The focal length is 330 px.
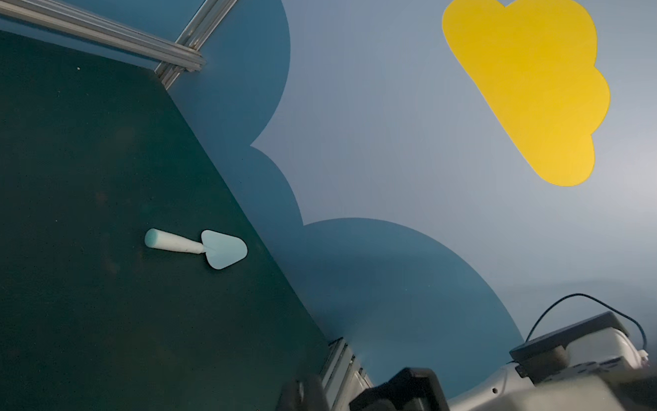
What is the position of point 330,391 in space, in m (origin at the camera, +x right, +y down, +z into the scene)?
(0.001, 0.326, 0.629)

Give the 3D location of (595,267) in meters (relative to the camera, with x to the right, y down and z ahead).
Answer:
(0.447, 0.097, 0.608)

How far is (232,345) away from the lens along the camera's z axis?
19.75 inches

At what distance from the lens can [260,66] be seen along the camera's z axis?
28.02 inches

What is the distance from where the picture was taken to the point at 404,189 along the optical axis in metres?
0.673

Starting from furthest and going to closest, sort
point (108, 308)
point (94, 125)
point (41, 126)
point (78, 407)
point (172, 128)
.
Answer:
point (172, 128), point (94, 125), point (41, 126), point (108, 308), point (78, 407)

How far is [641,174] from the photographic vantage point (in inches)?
22.33

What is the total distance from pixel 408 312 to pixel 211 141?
0.561 metres

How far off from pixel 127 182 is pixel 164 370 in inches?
10.56

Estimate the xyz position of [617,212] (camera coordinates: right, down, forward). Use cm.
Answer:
(46.4, 0.9, 58.5)

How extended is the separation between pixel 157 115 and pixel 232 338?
1.423 feet

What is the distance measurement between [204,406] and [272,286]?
0.263 metres

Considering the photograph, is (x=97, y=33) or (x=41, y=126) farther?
(x=97, y=33)

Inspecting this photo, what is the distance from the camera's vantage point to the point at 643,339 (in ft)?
1.988

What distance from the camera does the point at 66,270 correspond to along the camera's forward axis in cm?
35.9

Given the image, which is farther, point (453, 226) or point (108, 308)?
point (453, 226)

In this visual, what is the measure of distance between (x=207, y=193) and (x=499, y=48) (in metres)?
0.578

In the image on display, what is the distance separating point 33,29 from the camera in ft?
1.589

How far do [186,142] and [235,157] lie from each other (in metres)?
0.114

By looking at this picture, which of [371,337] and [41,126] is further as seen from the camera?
[371,337]

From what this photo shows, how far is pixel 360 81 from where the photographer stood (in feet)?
2.168

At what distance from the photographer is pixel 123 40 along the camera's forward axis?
1.818 ft

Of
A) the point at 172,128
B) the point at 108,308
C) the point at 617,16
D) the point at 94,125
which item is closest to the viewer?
the point at 108,308
